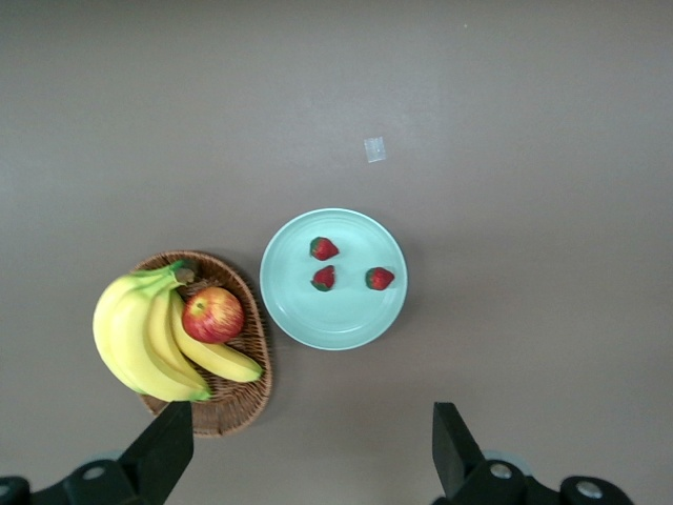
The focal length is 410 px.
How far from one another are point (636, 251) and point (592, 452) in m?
0.306

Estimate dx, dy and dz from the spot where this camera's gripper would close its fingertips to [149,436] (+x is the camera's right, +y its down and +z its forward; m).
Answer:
(-0.047, -0.008, -0.042)

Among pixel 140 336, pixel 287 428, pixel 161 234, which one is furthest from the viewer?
pixel 287 428

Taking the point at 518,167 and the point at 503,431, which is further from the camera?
the point at 503,431

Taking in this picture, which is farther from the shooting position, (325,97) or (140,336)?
(325,97)

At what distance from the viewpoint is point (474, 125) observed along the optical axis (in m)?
0.526

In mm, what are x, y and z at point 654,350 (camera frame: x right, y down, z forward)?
(445, 133, 571)

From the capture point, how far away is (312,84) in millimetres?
526

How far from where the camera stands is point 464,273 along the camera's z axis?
0.564 metres

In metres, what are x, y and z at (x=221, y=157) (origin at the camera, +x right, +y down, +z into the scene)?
(-0.160, -0.135, 0.549)

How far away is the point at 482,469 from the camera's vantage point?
107mm

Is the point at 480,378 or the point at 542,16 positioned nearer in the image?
the point at 542,16

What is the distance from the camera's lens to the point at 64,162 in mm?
562

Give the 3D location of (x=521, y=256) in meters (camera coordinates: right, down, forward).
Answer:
(0.248, -0.001, 0.555)

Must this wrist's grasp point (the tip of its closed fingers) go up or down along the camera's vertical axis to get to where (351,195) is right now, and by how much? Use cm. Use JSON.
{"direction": "up", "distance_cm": 14.6}

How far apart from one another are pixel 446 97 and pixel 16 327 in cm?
70.8

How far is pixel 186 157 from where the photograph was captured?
1.810 feet

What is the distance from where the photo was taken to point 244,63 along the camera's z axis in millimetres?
525

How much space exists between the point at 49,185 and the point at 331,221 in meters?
0.402

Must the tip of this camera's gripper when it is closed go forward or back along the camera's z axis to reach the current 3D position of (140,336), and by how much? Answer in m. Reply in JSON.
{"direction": "forward", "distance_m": 0.325}

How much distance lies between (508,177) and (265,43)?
1.182 ft

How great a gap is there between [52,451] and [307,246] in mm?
541

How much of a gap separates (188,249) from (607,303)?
1.937 feet

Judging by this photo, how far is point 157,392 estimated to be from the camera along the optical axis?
1.663 ft

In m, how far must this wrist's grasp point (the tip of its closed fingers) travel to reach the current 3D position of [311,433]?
0.503

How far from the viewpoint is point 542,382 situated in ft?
1.928

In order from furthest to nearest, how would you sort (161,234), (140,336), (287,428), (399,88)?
(287,428) > (161,234) > (399,88) > (140,336)
